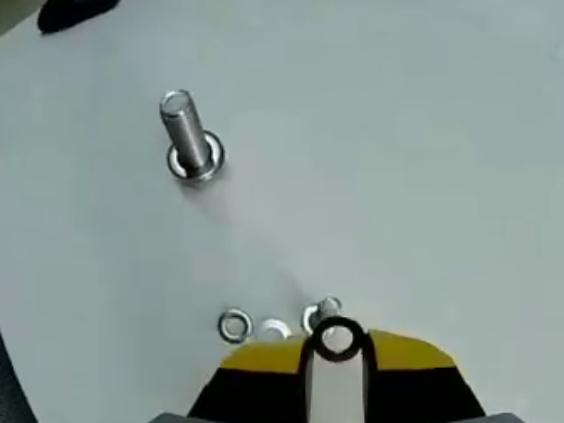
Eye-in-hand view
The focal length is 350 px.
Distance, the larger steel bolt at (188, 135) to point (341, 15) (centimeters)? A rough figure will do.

approx. 21 centimetres

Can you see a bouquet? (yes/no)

no

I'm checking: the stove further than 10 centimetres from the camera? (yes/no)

not in frame

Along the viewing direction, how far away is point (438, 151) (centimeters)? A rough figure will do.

approx. 23 centimetres

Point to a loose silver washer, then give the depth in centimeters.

(235, 324), 19 centimetres

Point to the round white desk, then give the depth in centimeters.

(469, 111), 25 centimetres

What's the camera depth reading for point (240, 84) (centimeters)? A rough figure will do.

approx. 26 centimetres

